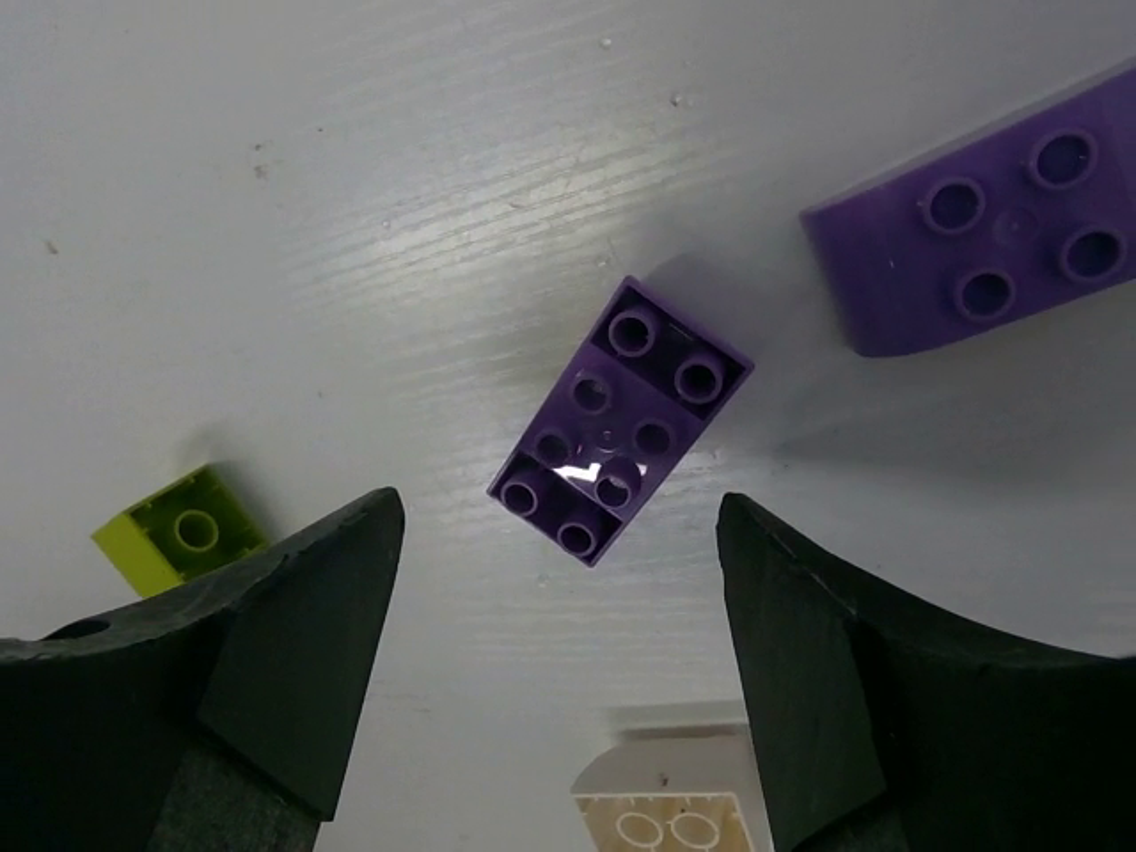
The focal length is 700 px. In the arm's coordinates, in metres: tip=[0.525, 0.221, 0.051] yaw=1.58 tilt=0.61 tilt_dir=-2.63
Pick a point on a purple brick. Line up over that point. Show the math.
Purple brick: pixel (618, 421)
Where the gripper would land: (571, 491)
Error right in the image ≈ 0.011 m
Error up in the image ≈ 0.018 m
Image right, in the arm's axes = (cos(yaw), sin(yaw)) = (cos(1.58), sin(1.58)) = (-0.009, 1.000)
Image up, in the arm's axes = (-sin(yaw), cos(yaw)) = (-1.000, -0.009)
Move = error right · image right + error up · image up = 0.011 · (-0.009, 1.000) + 0.018 · (-1.000, -0.009) = (-0.018, 0.011) m
Goal = tip + move = (0.525, 0.221) + (-0.018, 0.011) = (0.507, 0.232) m
Length of the move = √((-0.018)² + 0.011²) = 0.021 m
Already lined up (within 0.02 m)? 0.021 ≥ 0.02, so no
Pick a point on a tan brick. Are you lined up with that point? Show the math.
Tan brick: pixel (684, 817)
Where the gripper would land: (571, 491)
Error right in the image ≈ 0.029 m
Error up in the image ≈ -0.093 m
Image right, in the arm's axes = (cos(yaw), sin(yaw)) = (cos(1.58), sin(1.58)) = (-0.009, 1.000)
Image up, in the arm's axes = (-sin(yaw), cos(yaw)) = (-1.000, -0.009)
Move = error right · image right + error up · image up = 0.029 · (-0.009, 1.000) + (-0.093) · (-1.000, -0.009) = (0.093, 0.030) m
Goal = tip + move = (0.525, 0.221) + (0.093, 0.030) = (0.618, 0.251) m
Length of the move = √(0.093² + 0.030²) = 0.098 m
Lined up (within 0.02 m)? 0.098 ≥ 0.02, so no
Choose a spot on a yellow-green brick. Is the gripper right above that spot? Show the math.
Yellow-green brick: pixel (176, 529)
Where the gripper would land: (571, 491)
Error right in the image ≈ -0.118 m
Error up in the image ≈ -0.028 m
Image right, in the arm's axes = (cos(yaw), sin(yaw)) = (cos(1.58), sin(1.58)) = (-0.009, 1.000)
Image up, in the arm's axes = (-sin(yaw), cos(yaw)) = (-1.000, -0.009)
Move = error right · image right + error up · image up = -0.118 · (-0.009, 1.000) + (-0.028) · (-1.000, -0.009) = (0.029, -0.118) m
Goal = tip + move = (0.525, 0.221) + (0.029, -0.118) = (0.554, 0.103) m
Length of the move = √(0.029² + (-0.118)²) = 0.122 m
Lined up (within 0.02 m)? 0.122 ≥ 0.02, so no
